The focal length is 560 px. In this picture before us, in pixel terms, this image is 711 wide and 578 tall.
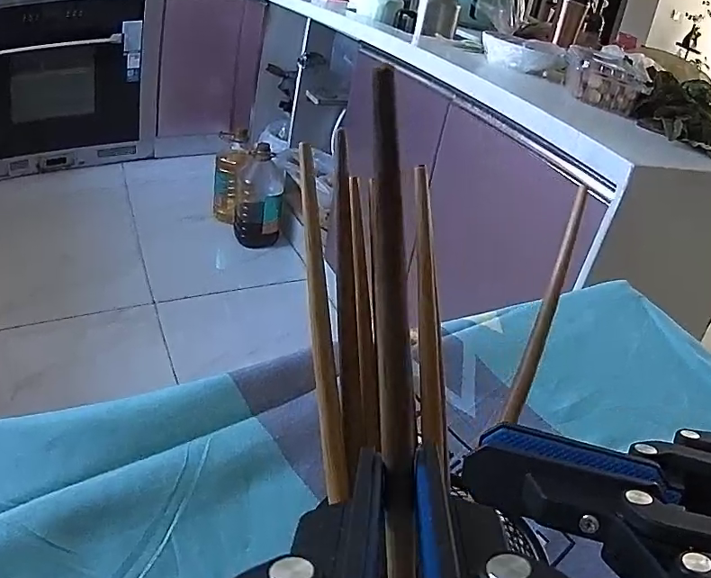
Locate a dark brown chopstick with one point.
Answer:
[389, 244]

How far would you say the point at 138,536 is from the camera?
10.00 inches

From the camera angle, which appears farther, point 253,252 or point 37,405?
point 253,252

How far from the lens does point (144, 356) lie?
53.55 inches

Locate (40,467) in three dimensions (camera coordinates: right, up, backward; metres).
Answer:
(-0.180, -0.098, -0.267)

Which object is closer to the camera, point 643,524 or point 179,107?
point 643,524

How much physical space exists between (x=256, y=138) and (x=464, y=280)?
130.4 cm

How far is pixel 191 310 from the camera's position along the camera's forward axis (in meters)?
1.54

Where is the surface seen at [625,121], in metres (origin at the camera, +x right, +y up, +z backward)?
(0.489, 0.314, -0.899)

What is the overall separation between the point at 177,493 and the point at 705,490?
0.839 ft

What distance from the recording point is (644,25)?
3.72m

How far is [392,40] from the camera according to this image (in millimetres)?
1129

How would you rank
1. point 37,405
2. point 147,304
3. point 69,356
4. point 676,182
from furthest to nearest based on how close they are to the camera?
point 147,304 → point 69,356 → point 37,405 → point 676,182

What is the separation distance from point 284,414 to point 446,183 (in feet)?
2.61

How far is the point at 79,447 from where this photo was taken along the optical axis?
283mm

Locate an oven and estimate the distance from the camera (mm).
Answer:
(56, 77), 1866 mm

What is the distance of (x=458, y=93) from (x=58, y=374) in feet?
3.72

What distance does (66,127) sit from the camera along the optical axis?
2.01 meters

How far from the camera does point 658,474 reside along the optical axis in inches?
5.94
